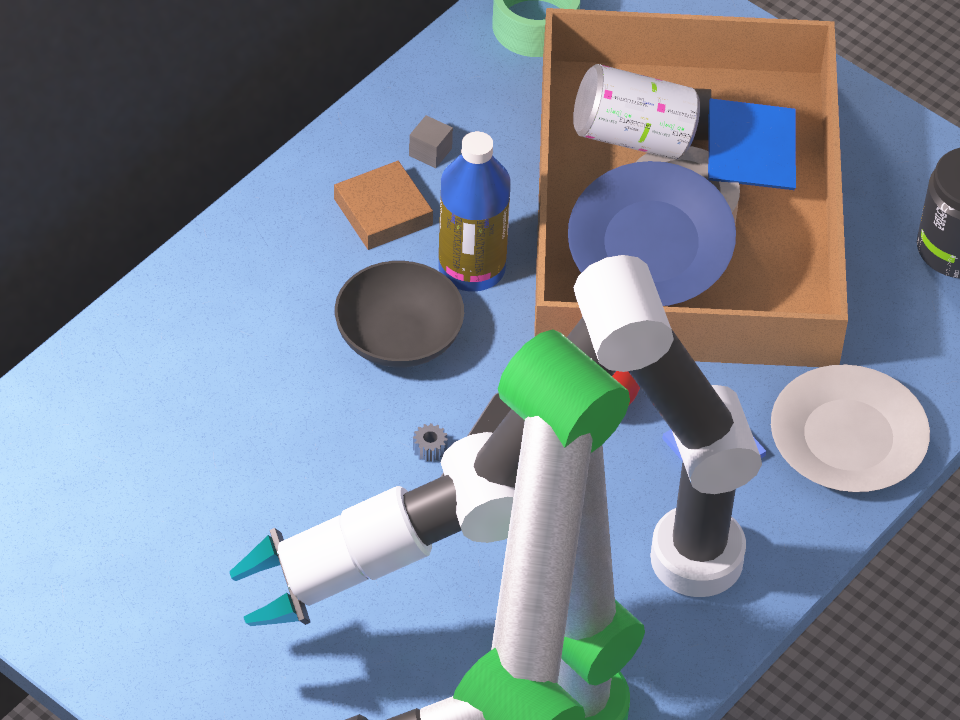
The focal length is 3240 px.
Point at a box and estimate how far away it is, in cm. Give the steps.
Pixel: (383, 205)
Endpoints: (347, 218), (419, 191)
Span in pixels = √((419 - 347)² + (218 - 191)²) = 77 px
Real span ≈ 7.8 cm
Distance = focal length · real span / span in pixels = 3240 · 7.8 / 77 = 328.2 cm
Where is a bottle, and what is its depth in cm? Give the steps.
Pixel: (474, 216)
Endpoints: (440, 210), (508, 213)
Span in pixels = √((508 - 440)² + (213 - 210)²) = 68 px
Real span ≈ 6.6 cm
Distance = focal length · real span / span in pixels = 3240 · 6.6 / 68 = 314.5 cm
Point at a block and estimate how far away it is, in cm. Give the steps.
Pixel: (430, 141)
Endpoints: (421, 161), (439, 121)
Span in pixels = √((439 - 421)² + (161 - 121)²) = 44 px
Real span ≈ 4.5 cm
Distance = focal length · real span / span in pixels = 3240 · 4.5 / 44 = 331.4 cm
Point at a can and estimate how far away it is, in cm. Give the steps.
Pixel: (636, 111)
Endpoints: (576, 97), (696, 127)
Span in pixels = √((696 - 576)² + (127 - 97)²) = 124 px
Real span ≈ 12.4 cm
Distance = focal length · real span / span in pixels = 3240 · 12.4 / 124 = 324.0 cm
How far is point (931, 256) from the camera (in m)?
3.25
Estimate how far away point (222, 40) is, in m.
3.30
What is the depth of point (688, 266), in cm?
319.7
